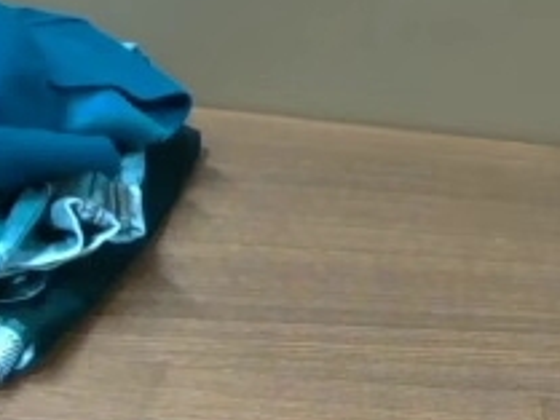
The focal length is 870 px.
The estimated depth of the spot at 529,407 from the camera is 15 inches.
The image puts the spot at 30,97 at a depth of 17 inches.
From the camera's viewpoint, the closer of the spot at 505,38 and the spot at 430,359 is the spot at 430,359.
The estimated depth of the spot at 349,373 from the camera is 15 inches.
